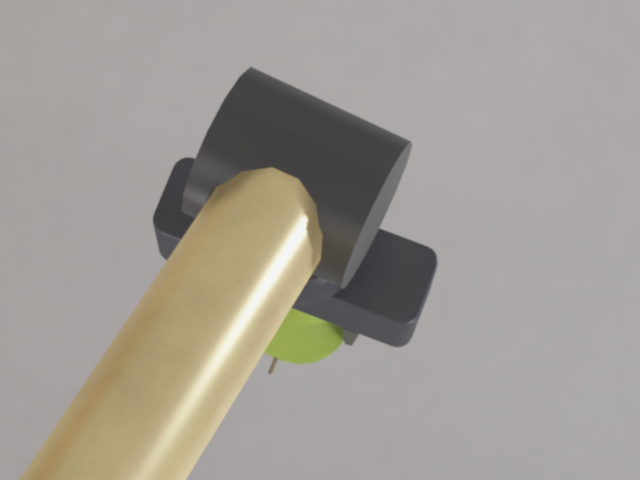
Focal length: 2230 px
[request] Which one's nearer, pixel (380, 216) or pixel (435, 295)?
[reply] pixel (380, 216)
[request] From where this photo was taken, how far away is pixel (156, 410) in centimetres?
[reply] 87.9
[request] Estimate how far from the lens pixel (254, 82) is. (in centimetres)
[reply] 98.4
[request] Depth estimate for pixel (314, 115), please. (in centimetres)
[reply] 97.9
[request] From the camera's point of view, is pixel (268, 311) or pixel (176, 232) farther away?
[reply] pixel (176, 232)
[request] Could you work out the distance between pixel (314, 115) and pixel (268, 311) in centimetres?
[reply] 9.7
